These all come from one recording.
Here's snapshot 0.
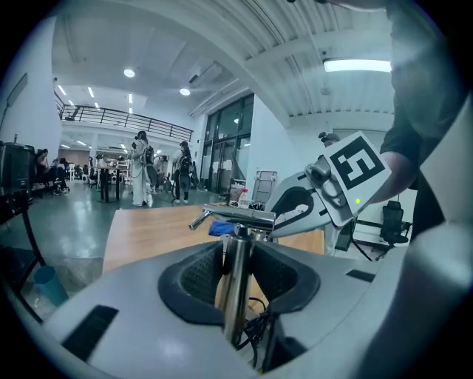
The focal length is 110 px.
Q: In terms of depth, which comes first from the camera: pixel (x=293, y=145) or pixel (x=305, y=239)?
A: pixel (x=305, y=239)
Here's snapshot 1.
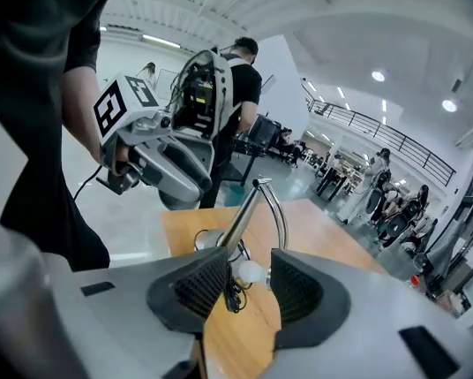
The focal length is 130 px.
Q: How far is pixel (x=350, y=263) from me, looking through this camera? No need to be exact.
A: 47 cm
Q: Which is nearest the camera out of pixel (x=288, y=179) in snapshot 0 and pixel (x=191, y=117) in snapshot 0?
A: pixel (x=288, y=179) in snapshot 0
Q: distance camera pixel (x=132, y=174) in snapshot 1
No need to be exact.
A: 17 cm
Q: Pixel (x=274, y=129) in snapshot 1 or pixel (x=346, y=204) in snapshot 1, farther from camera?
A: pixel (x=274, y=129) in snapshot 1
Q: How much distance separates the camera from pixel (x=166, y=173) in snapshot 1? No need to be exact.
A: 15 cm
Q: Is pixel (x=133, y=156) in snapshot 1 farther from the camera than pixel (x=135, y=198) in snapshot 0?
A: no
